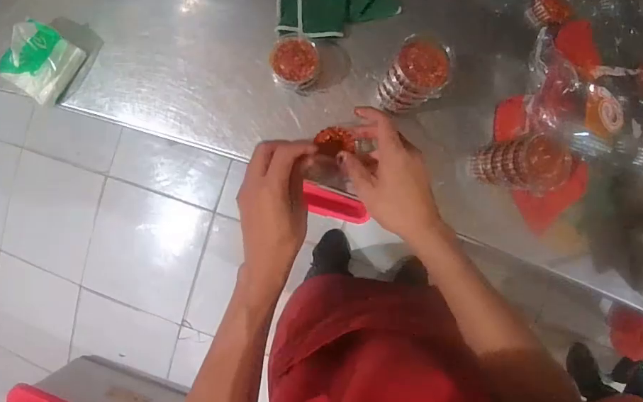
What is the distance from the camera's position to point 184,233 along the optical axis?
1478 millimetres

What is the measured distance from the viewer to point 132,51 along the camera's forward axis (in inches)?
20.81

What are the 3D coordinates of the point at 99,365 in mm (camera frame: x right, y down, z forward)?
(-860, 615, 1442)

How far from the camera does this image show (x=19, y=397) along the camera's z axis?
0.954m

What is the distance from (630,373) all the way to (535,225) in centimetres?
157.7

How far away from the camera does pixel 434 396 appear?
0.324 m

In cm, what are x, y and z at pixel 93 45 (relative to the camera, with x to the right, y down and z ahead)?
(-31.3, -22.6, 52.5)

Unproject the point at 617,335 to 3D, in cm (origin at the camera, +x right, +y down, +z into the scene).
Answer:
(105.5, 43.8, 123.4)

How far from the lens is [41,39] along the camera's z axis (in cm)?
44.6

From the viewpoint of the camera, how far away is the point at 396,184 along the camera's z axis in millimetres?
433

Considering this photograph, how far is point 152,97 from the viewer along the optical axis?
1.740 ft

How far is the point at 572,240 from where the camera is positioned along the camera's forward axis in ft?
1.813

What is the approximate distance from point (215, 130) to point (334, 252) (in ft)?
2.902

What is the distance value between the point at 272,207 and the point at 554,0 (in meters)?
0.505

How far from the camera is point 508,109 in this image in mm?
538

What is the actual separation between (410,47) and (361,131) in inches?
5.64
